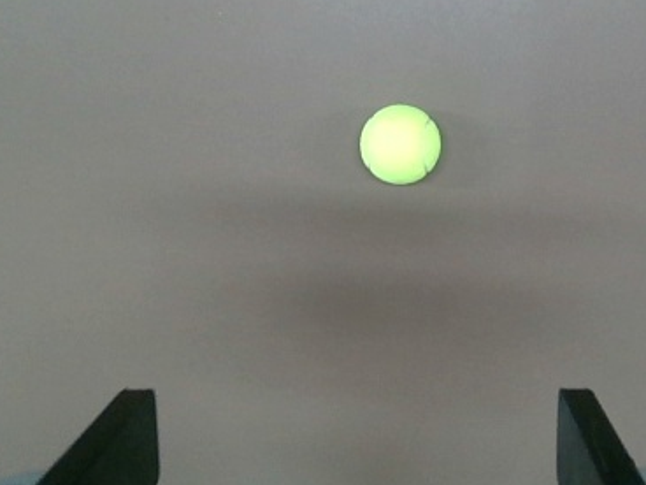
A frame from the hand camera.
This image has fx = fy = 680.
The image puts the tennis ball at a depth of 0.543 m.
A gripper closing on the tennis ball needs an opening of about 0.064 m.
